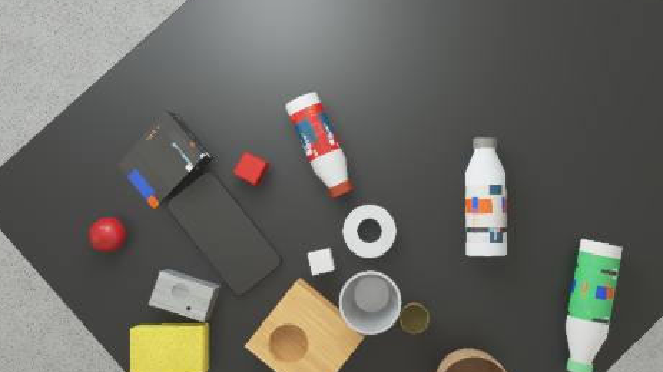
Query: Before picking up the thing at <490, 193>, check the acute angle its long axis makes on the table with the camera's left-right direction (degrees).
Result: 90
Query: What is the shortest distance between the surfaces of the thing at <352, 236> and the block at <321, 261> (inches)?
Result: 0.9
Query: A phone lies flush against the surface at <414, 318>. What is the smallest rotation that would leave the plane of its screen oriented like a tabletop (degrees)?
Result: 0
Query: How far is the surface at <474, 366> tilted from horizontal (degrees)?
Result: 0
